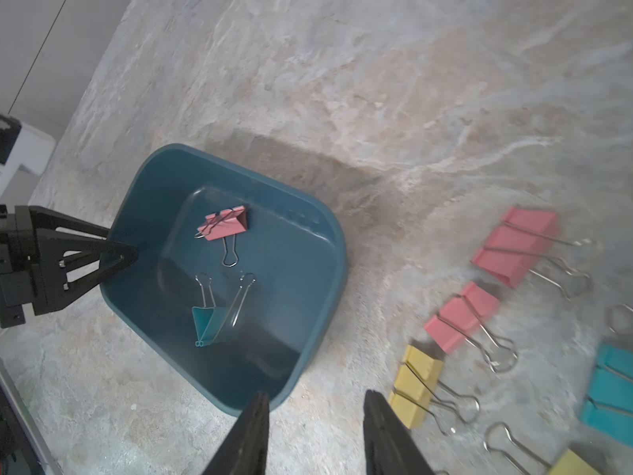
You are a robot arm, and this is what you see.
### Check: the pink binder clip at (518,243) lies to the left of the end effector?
nope

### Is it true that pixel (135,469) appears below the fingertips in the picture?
Yep.

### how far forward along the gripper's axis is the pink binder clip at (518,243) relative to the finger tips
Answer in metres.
Roughly 0.109 m ahead of the tips.

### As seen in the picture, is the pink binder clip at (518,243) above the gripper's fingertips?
Yep.

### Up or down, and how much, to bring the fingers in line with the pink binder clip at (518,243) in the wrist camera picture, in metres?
Around 0.009 m up, I think.

